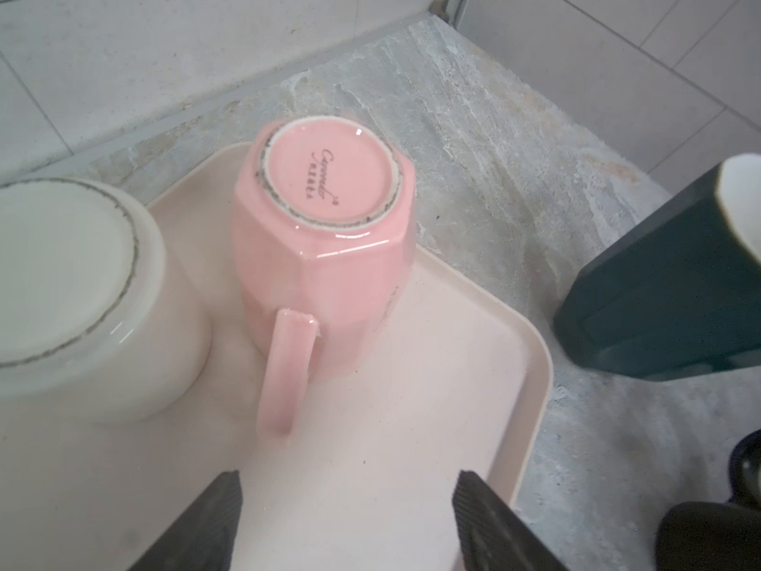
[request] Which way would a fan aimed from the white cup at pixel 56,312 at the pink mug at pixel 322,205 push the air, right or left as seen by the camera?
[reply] right
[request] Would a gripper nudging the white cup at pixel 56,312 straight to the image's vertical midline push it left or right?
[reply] right
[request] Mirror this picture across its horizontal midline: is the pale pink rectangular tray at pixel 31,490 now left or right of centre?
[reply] left
